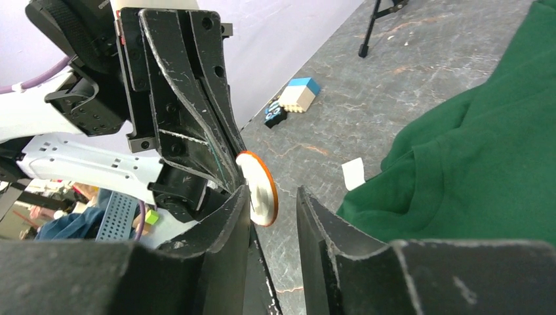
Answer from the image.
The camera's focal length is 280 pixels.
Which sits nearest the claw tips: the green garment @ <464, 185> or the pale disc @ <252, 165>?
the pale disc
